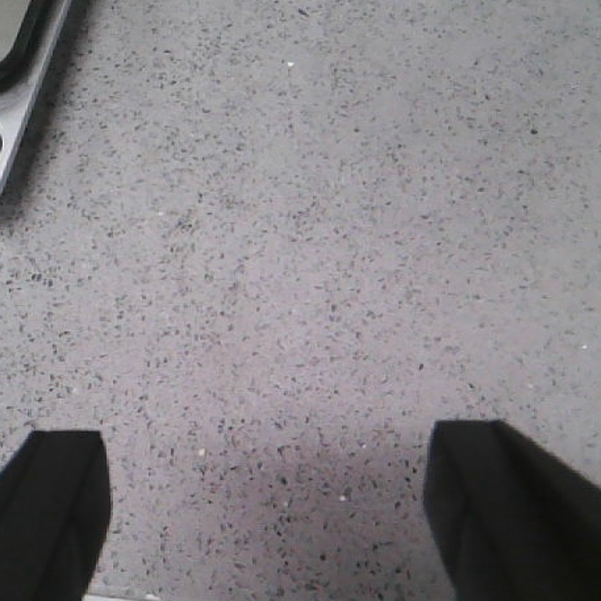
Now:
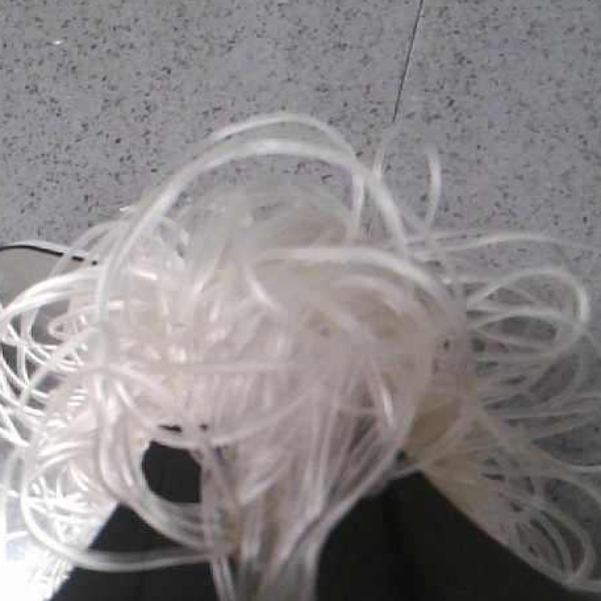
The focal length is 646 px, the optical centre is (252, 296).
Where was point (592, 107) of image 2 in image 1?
out of view
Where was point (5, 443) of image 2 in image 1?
out of view
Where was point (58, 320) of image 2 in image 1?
out of view
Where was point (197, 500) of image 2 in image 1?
out of view
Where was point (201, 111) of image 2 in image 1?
out of view
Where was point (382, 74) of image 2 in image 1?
out of view
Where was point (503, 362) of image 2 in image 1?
out of view
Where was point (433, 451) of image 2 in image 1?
out of view
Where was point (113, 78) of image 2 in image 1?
out of view
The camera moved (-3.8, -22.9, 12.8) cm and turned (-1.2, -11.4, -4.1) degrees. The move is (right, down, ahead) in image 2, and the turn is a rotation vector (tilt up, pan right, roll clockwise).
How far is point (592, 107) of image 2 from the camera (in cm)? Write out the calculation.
Match in image 1: out of view, so can't triangulate
Depth ≈ 25.2 cm
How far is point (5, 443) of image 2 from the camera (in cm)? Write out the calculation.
Match in image 1: out of view, so can't triangulate
Depth ≈ 18.8 cm
